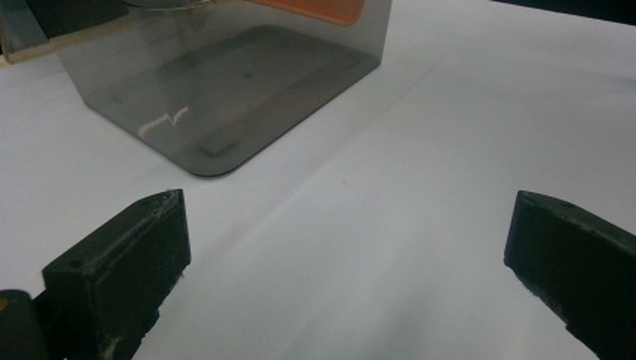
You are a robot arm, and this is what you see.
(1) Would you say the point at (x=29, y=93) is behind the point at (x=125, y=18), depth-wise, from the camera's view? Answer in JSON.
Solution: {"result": true}
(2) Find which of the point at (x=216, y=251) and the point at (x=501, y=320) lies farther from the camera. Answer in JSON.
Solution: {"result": "point at (x=216, y=251)"}
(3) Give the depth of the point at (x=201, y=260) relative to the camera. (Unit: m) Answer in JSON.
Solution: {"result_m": 0.159}
